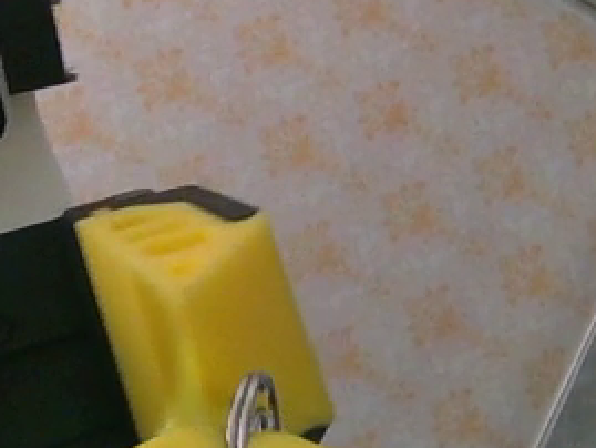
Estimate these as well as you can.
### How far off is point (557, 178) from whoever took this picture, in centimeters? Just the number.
80.7

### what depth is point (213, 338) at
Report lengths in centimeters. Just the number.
10.9

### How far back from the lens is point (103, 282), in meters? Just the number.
0.158

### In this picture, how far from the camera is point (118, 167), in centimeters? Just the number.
74.2

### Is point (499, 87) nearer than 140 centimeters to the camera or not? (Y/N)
Y

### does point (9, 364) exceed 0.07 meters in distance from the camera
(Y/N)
Y

